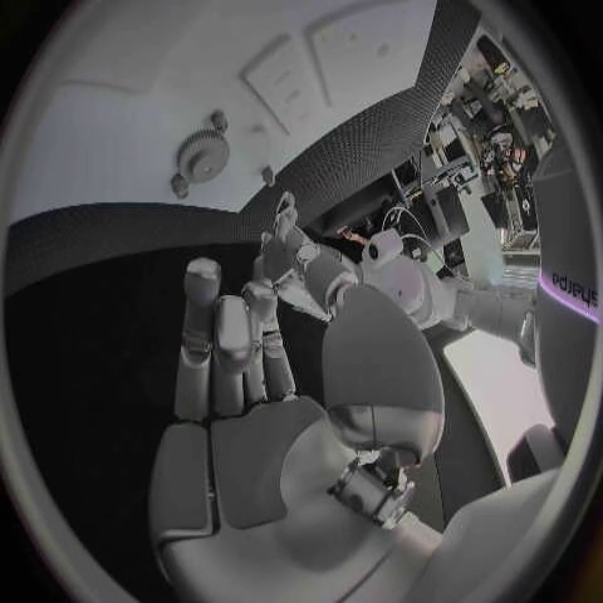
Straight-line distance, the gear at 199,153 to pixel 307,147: 0.187 meters.
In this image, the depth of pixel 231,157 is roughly 0.181 meters.
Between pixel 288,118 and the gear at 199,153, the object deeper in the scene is pixel 288,118.
